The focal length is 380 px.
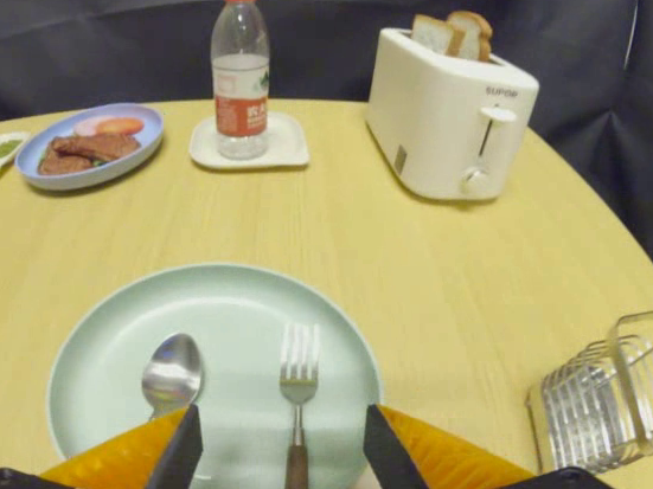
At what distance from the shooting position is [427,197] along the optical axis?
0.400m

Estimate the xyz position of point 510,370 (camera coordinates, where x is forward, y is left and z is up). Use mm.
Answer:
(256, -145, -110)

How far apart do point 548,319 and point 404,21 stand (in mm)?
606

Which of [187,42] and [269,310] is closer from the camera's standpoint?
[269,310]

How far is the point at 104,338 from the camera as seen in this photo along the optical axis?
0.742 ft

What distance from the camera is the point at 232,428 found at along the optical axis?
0.665ft

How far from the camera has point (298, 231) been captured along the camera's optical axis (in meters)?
0.352

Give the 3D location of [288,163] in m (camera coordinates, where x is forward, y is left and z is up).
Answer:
(0.420, 0.041, 0.104)

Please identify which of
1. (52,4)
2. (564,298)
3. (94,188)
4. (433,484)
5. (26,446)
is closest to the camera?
(433,484)

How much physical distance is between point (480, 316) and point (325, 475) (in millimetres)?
190

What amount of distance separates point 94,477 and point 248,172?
1.255ft

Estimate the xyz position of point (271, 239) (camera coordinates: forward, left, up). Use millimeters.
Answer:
(340, 49, 5)

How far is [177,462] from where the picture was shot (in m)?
0.100

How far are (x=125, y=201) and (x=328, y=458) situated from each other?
1.106ft

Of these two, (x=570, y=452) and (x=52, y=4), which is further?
(x=52, y=4)

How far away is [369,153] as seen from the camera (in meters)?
0.470

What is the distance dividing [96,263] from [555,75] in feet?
2.996

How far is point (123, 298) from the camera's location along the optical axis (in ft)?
0.790

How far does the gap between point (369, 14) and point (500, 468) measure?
0.719 metres

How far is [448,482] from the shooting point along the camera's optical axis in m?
0.085

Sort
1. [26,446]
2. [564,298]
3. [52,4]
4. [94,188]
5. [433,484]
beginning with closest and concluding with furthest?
[433,484], [26,446], [564,298], [94,188], [52,4]

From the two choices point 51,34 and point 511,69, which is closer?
point 511,69

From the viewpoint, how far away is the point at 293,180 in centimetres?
41.1
